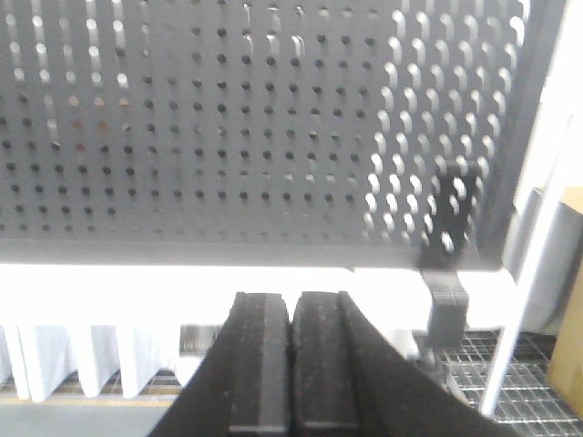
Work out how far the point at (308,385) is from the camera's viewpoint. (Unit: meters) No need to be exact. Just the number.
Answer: 0.08
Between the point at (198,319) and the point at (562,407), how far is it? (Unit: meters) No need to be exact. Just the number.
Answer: 1.13
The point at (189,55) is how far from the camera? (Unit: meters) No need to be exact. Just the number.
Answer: 0.30
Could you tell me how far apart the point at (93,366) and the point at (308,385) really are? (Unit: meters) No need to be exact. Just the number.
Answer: 1.35
